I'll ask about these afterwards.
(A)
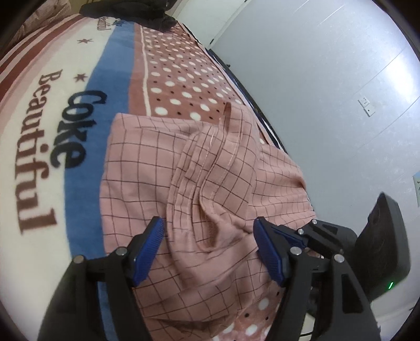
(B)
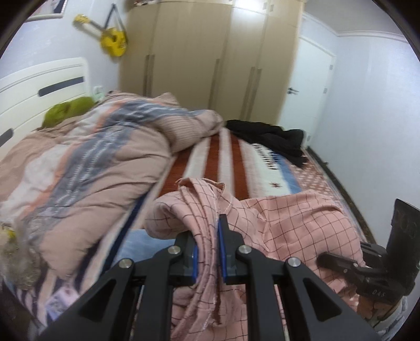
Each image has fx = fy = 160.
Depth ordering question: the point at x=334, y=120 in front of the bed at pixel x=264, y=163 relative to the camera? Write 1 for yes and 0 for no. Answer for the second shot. 0
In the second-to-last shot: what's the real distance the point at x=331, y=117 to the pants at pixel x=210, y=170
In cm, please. around 152.5 centimetres
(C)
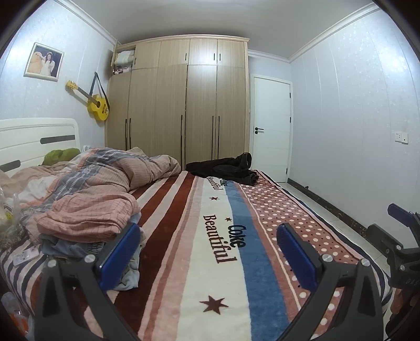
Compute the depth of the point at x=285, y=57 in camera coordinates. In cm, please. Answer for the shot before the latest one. around 137.9 centimetres
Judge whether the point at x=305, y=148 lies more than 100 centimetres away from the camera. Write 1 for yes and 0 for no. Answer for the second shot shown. 1
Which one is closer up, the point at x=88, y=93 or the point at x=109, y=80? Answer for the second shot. the point at x=88, y=93
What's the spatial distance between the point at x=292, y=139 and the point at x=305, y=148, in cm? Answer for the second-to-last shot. around 227.2 centimetres
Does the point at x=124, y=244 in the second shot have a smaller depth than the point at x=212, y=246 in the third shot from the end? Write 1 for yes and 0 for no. 0
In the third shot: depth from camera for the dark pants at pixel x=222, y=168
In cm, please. around 121.6 centimetres
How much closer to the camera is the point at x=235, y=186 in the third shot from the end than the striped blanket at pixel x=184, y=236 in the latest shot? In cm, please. 36.0 centimetres
